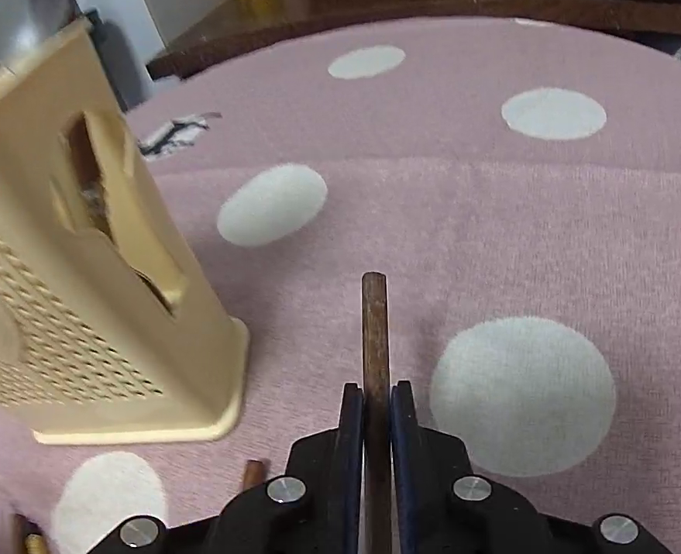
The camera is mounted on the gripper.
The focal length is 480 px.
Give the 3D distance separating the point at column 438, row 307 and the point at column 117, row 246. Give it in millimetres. 131
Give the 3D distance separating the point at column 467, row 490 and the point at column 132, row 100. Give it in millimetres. 961
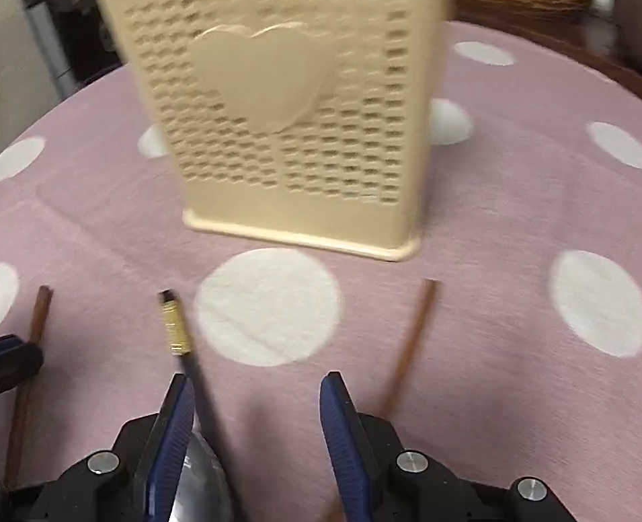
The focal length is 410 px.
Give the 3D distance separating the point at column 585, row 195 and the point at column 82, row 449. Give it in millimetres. 334
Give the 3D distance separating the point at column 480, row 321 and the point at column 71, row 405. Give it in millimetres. 200
